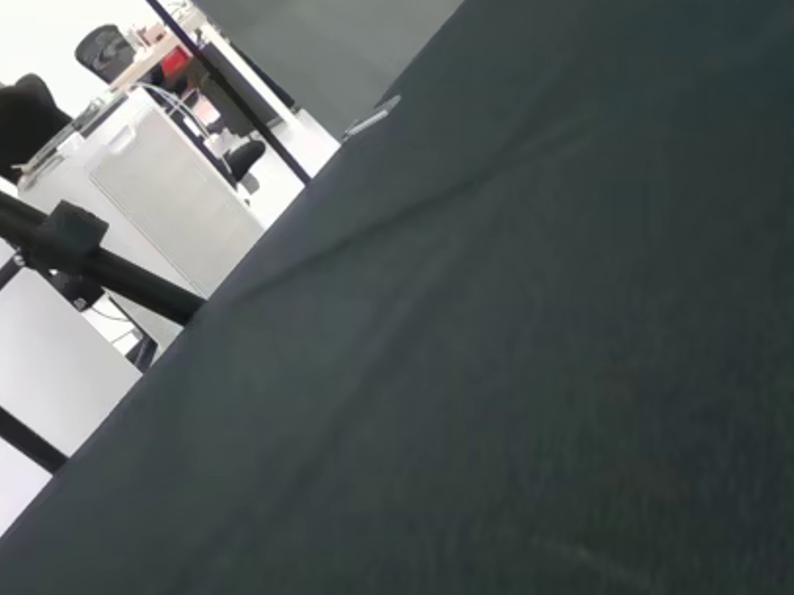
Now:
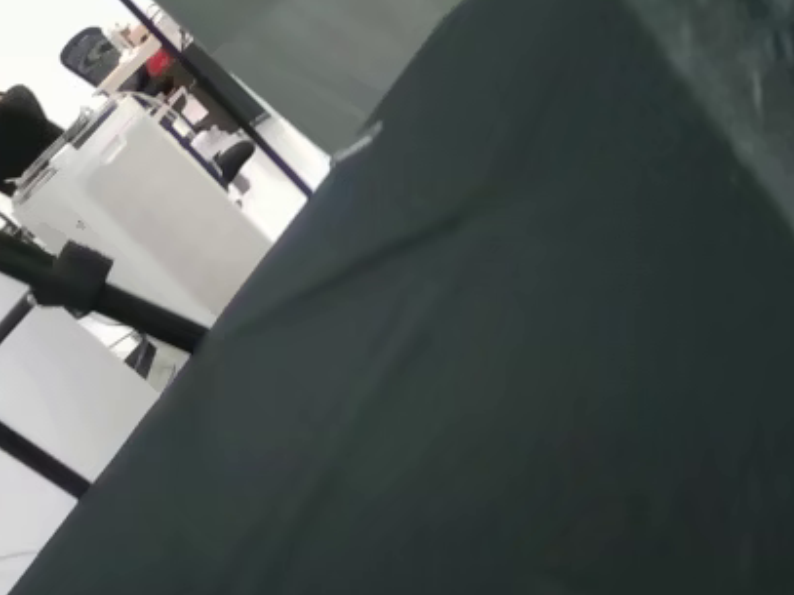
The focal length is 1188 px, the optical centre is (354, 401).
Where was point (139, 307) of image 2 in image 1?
[134, 275]
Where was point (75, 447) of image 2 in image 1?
[68, 439]
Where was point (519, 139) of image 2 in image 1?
[547, 100]
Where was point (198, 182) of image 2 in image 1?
[206, 177]
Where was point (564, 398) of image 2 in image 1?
[595, 356]
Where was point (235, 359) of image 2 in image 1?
[232, 328]
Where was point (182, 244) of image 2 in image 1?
[187, 239]
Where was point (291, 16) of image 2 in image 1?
[309, 3]
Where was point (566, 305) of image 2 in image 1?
[599, 260]
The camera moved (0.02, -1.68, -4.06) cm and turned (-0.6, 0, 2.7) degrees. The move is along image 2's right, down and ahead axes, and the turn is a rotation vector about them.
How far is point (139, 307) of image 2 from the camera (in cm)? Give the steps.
Same point in image 1: (134, 275)
Lens distortion: small
Corrected for the turn = (134, 275) rotated by (0.6, 0, -2.7) degrees = (128, 273)
Parallax in y = 273 − 307 = -34 px
Pixels from centre = 273 − 401 = -128 px
Depth = (focal length × move down − pixels from centre × move ahead) / parallax = (1188 × (-1.68) − (-128) × (-4.06)) / (-34) = (-1995.84 − 519.68) / (-34) = -2515.52 / (-34) = 74.0 cm
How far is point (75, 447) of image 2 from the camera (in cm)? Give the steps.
Same point in image 1: (68, 439)
Lens distortion: small
Corrected for the turn = (68, 439) rotated by (0.6, 0, -2.7) degrees = (70, 440)
Parallax in y = 440 − 447 = -7 px, too small to triangulate
Depth by eye ≈ 261.7 cm
